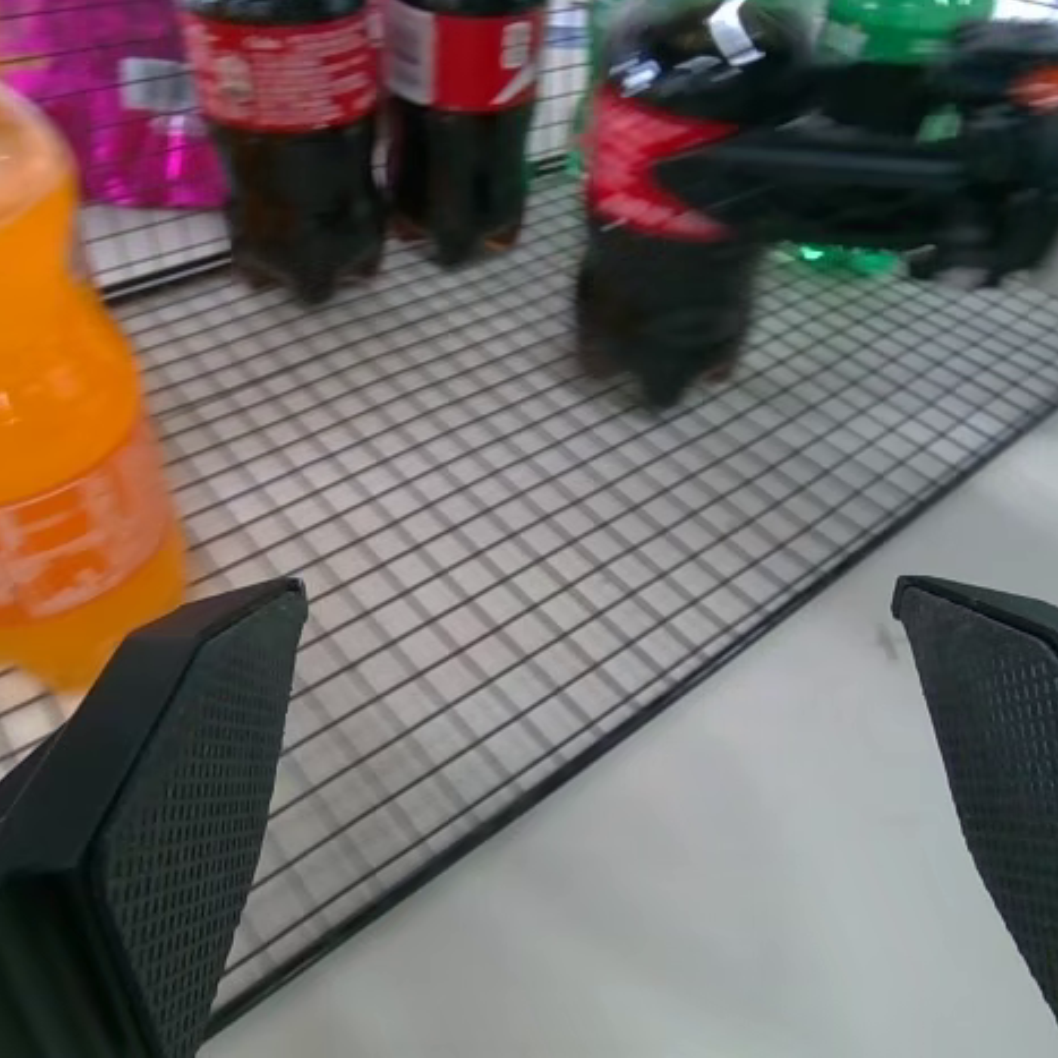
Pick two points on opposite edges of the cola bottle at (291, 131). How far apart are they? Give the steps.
Physical size ≈ 5.4 cm
Edges: (215, 141), (374, 121)
Size in pixels = √((374 - 215)² + (141 - 121)²) = 160 px
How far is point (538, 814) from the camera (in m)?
0.205
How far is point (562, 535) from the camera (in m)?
0.270
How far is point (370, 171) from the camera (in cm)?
32.4
